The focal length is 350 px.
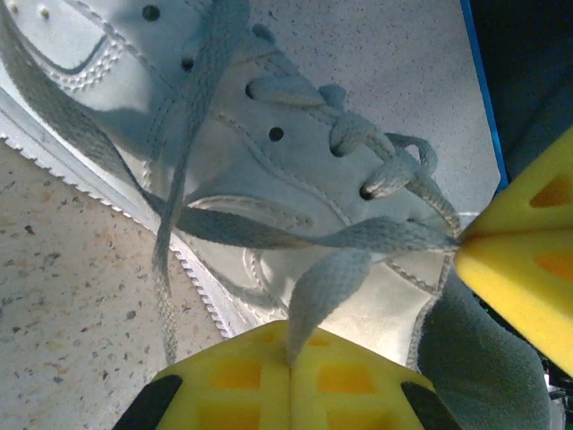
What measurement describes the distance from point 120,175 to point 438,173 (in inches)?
13.61

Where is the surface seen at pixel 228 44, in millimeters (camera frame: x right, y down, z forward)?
(-13, -38, 78)

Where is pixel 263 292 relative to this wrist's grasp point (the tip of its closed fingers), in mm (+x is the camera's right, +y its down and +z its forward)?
(-8, -12, 7)

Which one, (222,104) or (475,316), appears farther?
(475,316)

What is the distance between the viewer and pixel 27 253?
11.7 centimetres

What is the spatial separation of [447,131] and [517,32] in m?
0.255

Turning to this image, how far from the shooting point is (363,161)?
8.6 centimetres

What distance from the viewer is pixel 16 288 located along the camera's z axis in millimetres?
114

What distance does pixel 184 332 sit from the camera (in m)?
0.155

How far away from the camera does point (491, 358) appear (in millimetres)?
121

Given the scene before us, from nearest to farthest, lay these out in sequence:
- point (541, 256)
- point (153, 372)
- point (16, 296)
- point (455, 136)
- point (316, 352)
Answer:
point (541, 256) < point (316, 352) < point (16, 296) < point (153, 372) < point (455, 136)

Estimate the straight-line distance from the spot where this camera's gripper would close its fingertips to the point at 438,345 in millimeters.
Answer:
66

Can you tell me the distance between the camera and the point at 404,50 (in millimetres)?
332

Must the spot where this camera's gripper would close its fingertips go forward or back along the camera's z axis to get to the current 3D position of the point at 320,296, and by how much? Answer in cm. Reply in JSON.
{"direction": "back", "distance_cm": 3.4}

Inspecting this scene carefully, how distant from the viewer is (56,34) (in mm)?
74

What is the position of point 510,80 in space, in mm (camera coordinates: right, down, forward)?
(348, -208, 535)

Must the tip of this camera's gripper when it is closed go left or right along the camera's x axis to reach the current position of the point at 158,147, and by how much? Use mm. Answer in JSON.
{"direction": "left", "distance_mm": 32}

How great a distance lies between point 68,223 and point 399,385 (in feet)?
0.400

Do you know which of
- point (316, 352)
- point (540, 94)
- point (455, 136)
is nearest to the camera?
point (316, 352)

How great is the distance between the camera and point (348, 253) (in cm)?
6.0

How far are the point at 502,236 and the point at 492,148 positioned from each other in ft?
1.810

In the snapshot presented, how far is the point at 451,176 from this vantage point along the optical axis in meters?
0.394

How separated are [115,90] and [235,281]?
0.059 m

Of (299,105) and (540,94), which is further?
(540,94)

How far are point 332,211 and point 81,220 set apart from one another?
98 millimetres

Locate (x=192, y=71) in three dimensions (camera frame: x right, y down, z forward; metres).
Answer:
(-0.021, -0.032, 0.078)

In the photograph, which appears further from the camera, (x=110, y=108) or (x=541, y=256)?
(x=110, y=108)
